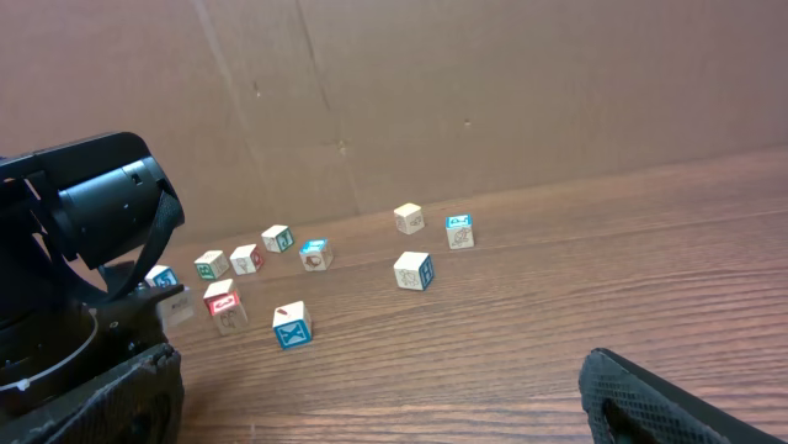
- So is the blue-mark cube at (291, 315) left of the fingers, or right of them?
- I'm going with left.
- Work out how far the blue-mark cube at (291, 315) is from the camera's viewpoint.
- Looks like 39.7 cm.
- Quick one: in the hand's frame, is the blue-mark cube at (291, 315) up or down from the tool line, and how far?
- Move 17.9 cm down.
